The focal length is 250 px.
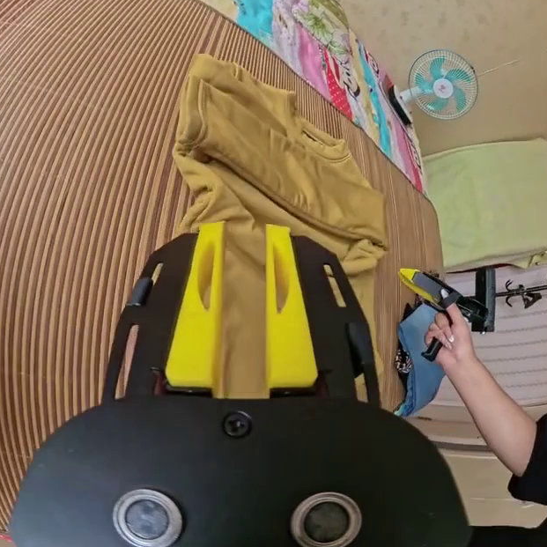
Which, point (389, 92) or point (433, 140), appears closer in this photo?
point (389, 92)

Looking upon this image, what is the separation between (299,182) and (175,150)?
0.217 meters

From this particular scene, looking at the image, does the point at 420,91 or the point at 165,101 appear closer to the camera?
the point at 165,101

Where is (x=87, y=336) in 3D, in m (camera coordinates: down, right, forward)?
(0.074, -0.193, 0.214)

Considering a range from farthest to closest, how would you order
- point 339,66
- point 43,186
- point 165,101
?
point 339,66 > point 165,101 > point 43,186

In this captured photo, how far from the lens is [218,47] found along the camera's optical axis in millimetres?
340

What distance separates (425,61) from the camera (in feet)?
3.029

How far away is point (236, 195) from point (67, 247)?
0.225m

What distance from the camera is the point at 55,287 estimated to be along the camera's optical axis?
19.3 cm

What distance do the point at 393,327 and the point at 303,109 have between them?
70.4 cm

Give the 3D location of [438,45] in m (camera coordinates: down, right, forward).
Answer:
(-1.371, 1.125, 0.929)

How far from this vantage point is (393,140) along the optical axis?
1.013 meters

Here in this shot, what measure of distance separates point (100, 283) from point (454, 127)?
263.3 cm

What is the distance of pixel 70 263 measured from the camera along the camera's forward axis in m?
0.204

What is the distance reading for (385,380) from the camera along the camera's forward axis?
2.346 feet

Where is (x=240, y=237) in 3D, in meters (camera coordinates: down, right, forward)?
(-0.049, -0.045, 0.333)

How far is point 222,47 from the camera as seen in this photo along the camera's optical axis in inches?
13.59

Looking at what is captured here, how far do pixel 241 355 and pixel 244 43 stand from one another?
61.8 cm

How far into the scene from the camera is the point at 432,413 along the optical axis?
2.464m

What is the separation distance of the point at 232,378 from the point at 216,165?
295mm

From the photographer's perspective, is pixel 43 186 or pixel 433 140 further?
pixel 433 140

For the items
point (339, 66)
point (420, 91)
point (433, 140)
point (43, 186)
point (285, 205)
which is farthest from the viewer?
point (433, 140)

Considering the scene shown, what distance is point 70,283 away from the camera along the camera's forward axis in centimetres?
20.3
